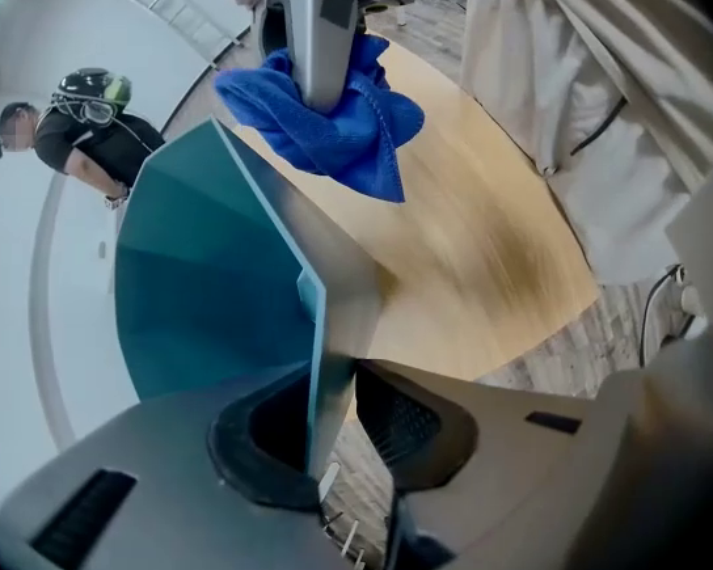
What is the depth value of pixel (x=465, y=167)?
A. 29.5cm B. 15.1cm
Answer: A
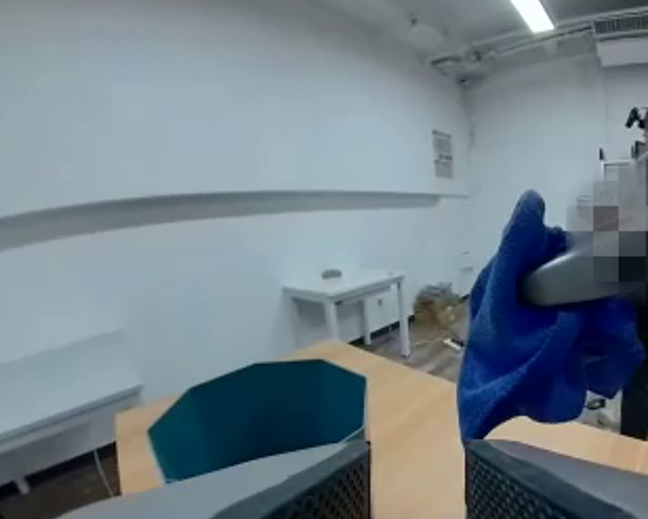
What is the depth value of pixel (x=331, y=169)?
A. 274.2cm B. 533.7cm C. 1038.7cm D. 2021.8cm
Answer: A
